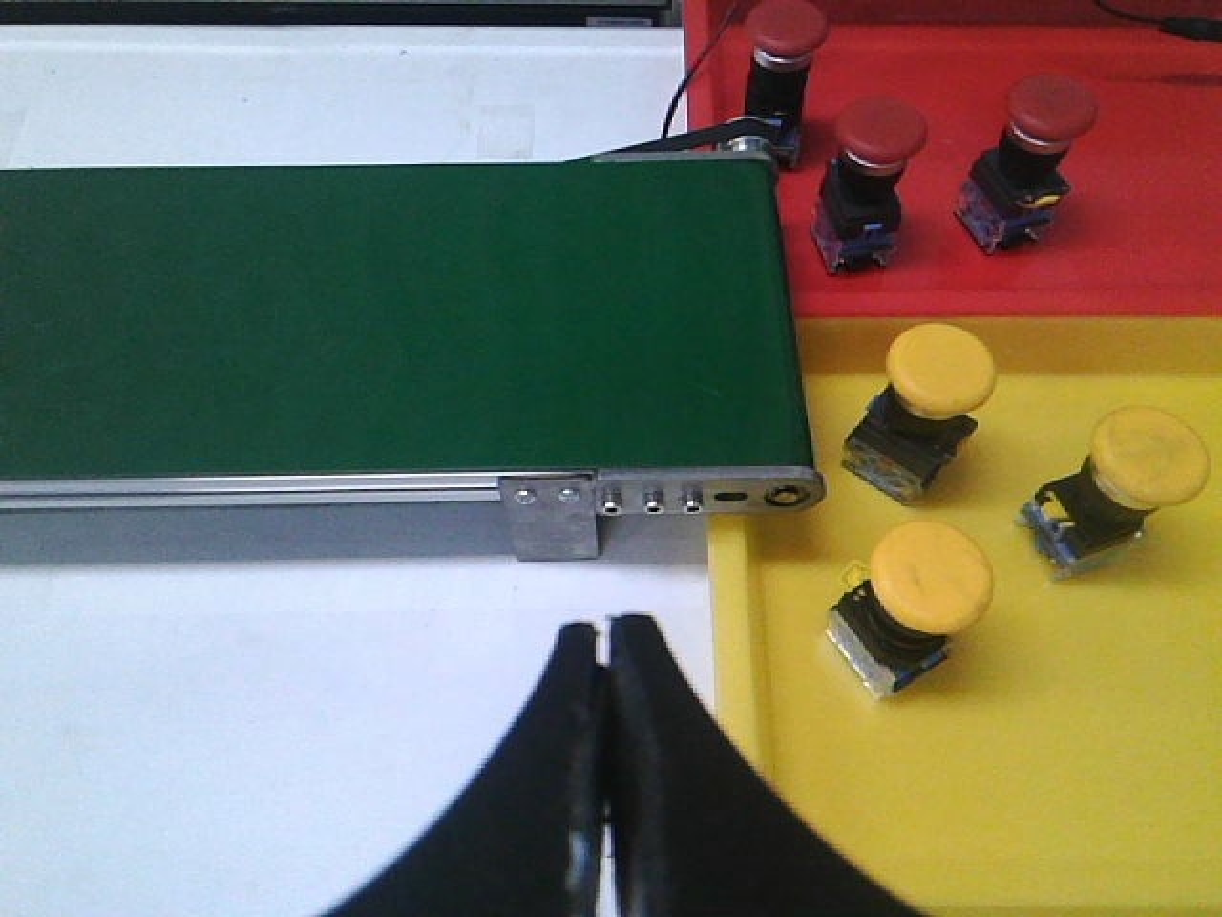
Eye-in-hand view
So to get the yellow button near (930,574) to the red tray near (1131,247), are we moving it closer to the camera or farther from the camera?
farther

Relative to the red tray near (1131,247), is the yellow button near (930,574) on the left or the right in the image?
left

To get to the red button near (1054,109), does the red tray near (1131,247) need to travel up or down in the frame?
up

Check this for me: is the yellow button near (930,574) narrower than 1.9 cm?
nope

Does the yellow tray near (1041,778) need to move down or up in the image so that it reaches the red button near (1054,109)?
up

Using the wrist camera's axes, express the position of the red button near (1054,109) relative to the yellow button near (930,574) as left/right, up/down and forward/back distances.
right by 8.7 cm, then up by 18.1 cm, then forward by 10.3 cm

